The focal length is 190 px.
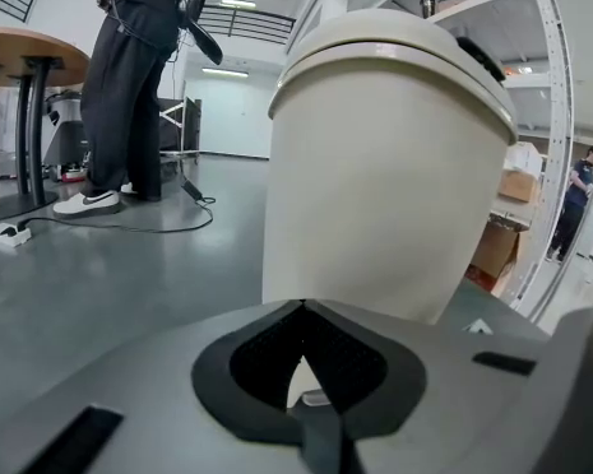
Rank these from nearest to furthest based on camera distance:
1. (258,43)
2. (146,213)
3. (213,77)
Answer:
1. (146,213)
2. (258,43)
3. (213,77)

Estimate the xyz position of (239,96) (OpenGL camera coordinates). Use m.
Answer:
(-1.473, 3.464, -3.908)

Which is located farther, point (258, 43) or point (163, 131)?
point (258, 43)

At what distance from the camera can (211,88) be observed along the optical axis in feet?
11.877

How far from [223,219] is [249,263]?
13.67 inches

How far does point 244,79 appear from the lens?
3.743m

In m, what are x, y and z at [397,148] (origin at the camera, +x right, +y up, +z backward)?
(0.052, 0.044, -0.085)

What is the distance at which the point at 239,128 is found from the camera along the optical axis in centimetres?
426.8

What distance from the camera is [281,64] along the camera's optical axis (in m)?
3.140

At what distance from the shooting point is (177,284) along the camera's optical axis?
16.34 inches

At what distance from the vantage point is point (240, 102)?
399.0cm

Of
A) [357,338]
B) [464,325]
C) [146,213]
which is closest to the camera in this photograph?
[357,338]

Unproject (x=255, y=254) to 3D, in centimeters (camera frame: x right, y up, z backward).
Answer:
(-12.7, -5.5, -59.9)

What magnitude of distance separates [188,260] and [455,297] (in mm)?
770

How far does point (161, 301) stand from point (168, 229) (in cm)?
36.8

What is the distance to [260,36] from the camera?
2.727 metres

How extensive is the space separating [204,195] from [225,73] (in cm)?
455.5

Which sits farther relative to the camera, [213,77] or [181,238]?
[213,77]

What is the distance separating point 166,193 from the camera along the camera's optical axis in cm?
103.4

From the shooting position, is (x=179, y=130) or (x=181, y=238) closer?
(x=181, y=238)

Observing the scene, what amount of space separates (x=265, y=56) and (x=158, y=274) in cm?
464.9

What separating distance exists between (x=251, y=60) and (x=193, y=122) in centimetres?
254.5

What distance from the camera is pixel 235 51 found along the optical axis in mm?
2768
